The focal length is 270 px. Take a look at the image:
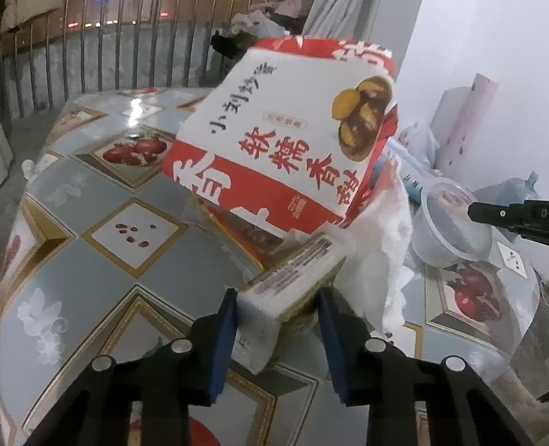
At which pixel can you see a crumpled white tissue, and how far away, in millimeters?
[384, 253], 144 millimeters

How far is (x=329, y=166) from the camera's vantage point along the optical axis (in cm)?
16.6

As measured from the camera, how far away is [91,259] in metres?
0.170

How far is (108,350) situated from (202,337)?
0.311ft

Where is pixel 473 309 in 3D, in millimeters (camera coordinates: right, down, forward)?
(193, 83, 203)

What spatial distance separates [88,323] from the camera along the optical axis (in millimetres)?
134

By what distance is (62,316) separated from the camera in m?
0.130

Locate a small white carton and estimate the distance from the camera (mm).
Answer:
(291, 277), 126 mm

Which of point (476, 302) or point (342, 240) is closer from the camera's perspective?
point (342, 240)

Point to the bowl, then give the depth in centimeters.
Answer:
(453,231), 22.0 centimeters

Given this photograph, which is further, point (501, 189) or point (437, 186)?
point (501, 189)

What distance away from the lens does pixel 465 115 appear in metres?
1.224

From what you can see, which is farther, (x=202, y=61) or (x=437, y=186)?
(x=202, y=61)

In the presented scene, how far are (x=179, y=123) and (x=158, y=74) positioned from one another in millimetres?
2021

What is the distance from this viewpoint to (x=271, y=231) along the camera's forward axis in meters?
0.167

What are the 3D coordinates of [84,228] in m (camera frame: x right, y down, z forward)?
(-0.161, 0.004, 0.189)

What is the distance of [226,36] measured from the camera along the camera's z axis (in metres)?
1.526

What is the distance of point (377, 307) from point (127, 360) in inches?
5.85

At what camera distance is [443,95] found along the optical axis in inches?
56.76

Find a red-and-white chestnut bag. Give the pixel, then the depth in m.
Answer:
(291, 142), 0.170 m

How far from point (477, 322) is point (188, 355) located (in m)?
0.254
